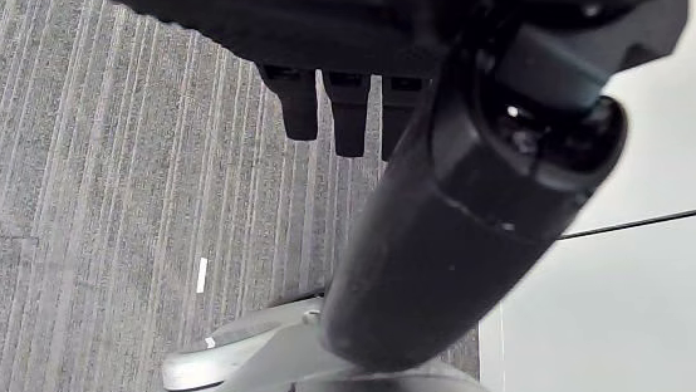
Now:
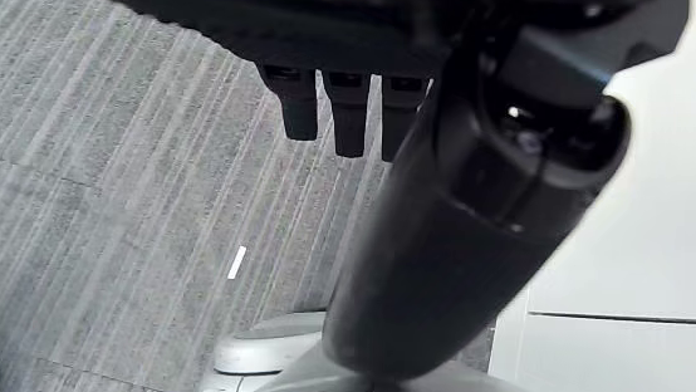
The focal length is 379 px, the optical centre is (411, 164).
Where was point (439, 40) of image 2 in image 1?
on the gripper
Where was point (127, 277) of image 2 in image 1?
[92, 318]
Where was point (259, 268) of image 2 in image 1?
[226, 274]
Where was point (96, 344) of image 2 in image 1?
[81, 390]
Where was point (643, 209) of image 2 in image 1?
hidden
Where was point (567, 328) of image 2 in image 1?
hidden
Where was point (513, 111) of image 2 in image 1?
on the gripper
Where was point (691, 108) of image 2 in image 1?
hidden
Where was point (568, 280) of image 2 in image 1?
hidden
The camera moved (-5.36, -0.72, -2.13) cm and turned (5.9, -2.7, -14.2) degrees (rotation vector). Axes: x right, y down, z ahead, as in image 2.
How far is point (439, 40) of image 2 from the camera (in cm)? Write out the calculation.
In image 1: it moves with the camera, so can't triangulate
Depth by eye: about 6.0 cm
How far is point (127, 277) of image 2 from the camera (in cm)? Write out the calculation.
In image 1: (92, 318)
Lens distortion: small
With the camera's turn undone = (92, 318) rotated by (-5.9, 2.7, 14.2) degrees = (78, 275)
Parallax in x = 78 - 127 = -49 px
Pixels from centre = 78 - 411 = -333 px
Depth = (focal length * move right - pixels from centre * move ahead) / parallax = (379 * (-5.36) - (-333) * (-2.13)) / (-49) = (-2031.44 - 709.29) / (-49) = -2740.73 / (-49) = 55.9 cm
